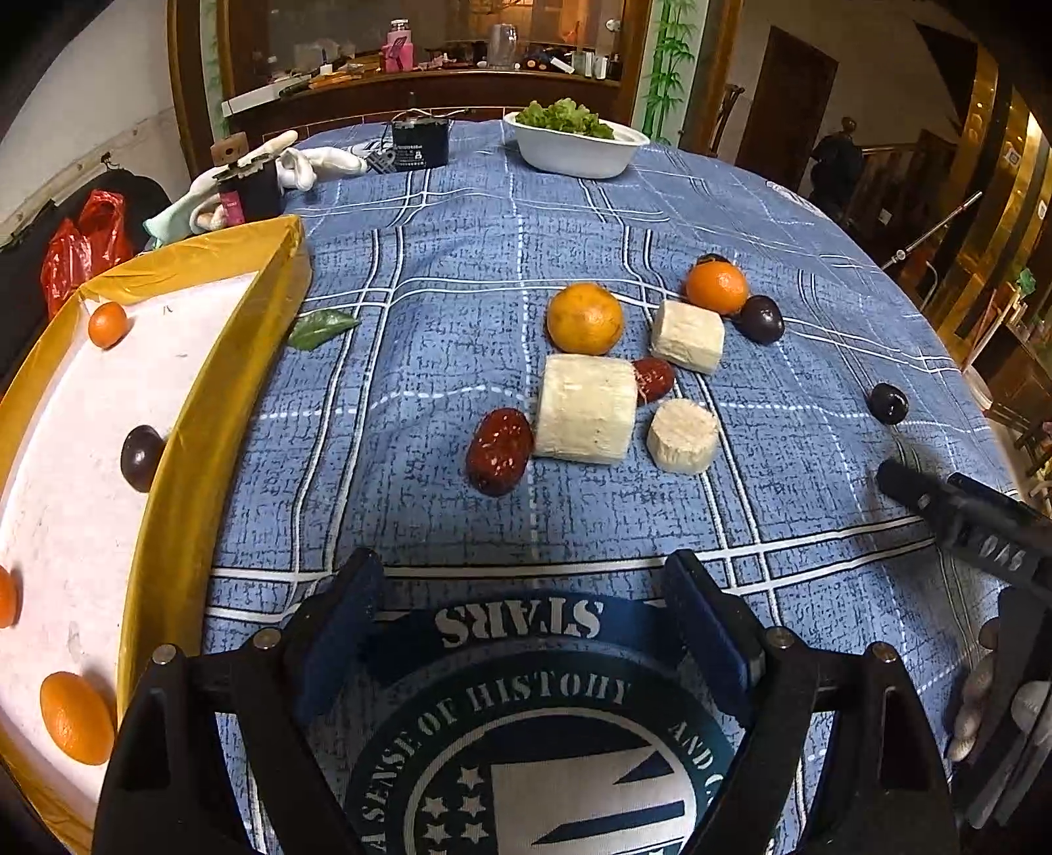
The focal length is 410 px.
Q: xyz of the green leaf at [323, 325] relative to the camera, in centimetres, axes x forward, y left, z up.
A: (17.6, 9.9, 5.8)
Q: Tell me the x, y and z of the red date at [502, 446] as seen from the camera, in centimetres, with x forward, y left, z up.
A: (12.7, 0.7, -0.1)
